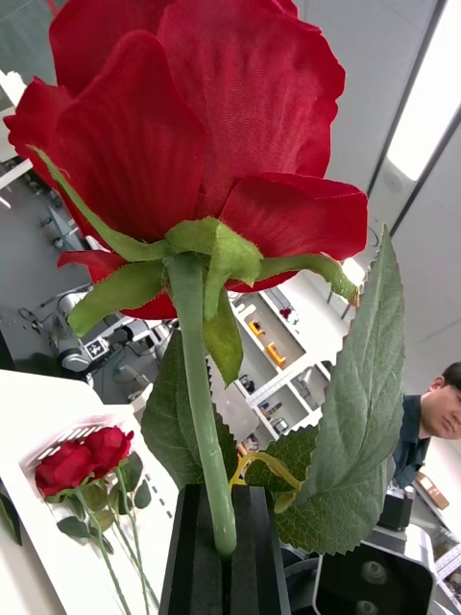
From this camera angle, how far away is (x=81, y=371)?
2281 mm

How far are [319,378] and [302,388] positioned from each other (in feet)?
1.010

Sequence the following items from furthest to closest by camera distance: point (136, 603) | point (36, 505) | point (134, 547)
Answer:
1. point (134, 547)
2. point (136, 603)
3. point (36, 505)

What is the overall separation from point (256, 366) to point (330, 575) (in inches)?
219.33

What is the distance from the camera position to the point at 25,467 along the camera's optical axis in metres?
0.514

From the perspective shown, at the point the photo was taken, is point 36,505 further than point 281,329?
No

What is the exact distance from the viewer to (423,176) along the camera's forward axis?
2.656m

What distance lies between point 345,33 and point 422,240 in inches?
66.97

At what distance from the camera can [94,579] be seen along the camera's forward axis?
502 millimetres

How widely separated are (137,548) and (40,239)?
14.246ft

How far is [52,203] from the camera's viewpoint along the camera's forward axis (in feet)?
19.351

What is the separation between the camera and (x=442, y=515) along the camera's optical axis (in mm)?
4438

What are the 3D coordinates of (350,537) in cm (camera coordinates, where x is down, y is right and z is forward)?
(6.5, 3.4, 10.6)

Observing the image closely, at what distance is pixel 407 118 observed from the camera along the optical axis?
2.448m

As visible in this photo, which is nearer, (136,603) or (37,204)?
(136,603)

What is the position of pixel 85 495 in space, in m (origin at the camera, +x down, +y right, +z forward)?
(0.283, -0.214, 0.562)

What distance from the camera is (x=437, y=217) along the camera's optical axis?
2.871 metres
